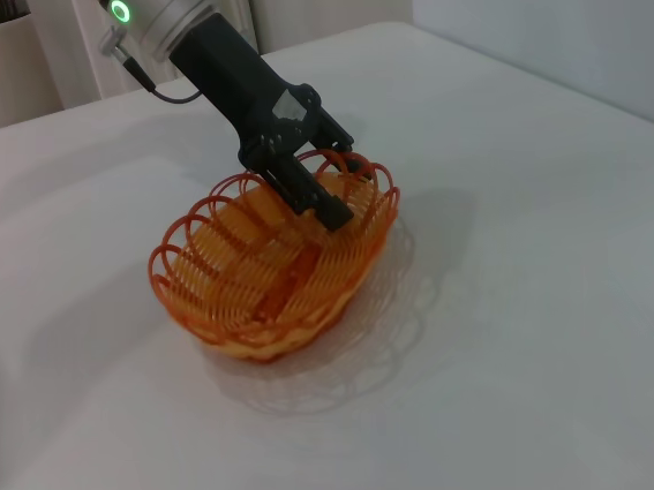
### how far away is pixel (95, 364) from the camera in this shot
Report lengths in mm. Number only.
423

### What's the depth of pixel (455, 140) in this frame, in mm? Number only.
615

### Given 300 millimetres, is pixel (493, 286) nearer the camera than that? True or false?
false

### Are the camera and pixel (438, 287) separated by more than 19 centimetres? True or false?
true

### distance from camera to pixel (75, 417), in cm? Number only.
38.8

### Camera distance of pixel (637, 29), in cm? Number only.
57.0

